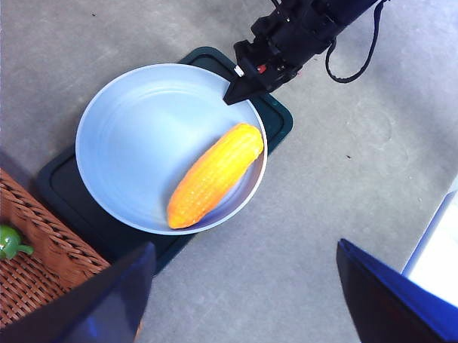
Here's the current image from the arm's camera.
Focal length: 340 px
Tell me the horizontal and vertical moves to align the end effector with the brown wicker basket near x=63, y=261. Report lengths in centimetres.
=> 16.4 centimetres to the left, 11.4 centimetres down.
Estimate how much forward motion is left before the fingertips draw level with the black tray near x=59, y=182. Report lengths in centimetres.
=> 22.8 centimetres.
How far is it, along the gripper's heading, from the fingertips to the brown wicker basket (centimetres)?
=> 15.1 centimetres.
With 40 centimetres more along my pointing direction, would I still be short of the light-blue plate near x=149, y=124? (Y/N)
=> N.
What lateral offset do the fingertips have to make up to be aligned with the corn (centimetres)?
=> 2.5 centimetres to the left.
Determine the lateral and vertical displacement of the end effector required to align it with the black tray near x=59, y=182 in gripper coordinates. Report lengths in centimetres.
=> 19.8 centimetres to the left, 7.0 centimetres down.
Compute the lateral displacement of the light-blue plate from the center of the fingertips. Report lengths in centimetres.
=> 11.4 centimetres to the left.
